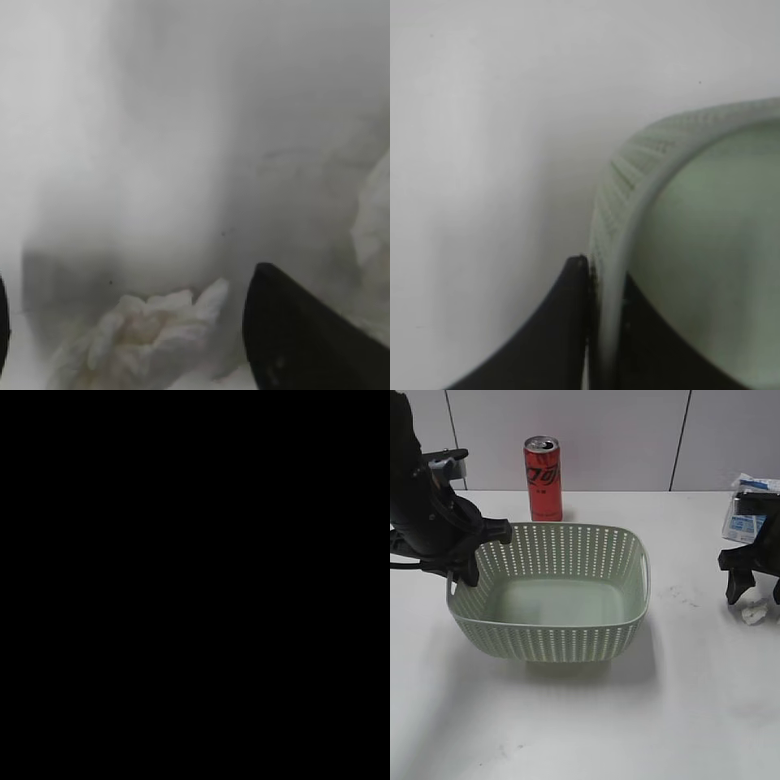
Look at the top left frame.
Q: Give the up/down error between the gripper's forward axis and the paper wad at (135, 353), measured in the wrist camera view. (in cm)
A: down: 1.5 centimeters
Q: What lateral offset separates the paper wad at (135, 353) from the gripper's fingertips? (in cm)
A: right: 0.2 centimeters
